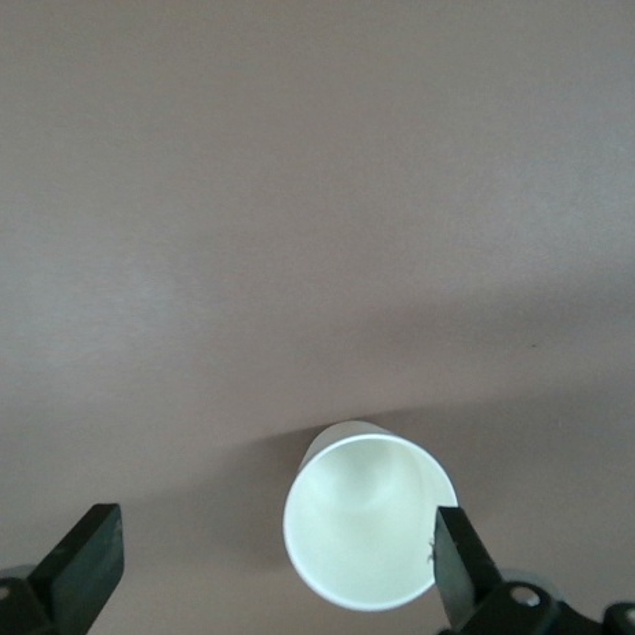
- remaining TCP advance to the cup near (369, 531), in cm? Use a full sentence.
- Along the tool axis, the cup near (369, 531) sits beyond the tool tip by 11.4 centimetres.
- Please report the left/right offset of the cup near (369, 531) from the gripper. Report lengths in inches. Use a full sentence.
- To line the gripper up with the cup near (369, 531), it needs to move 1.6 inches to the right.
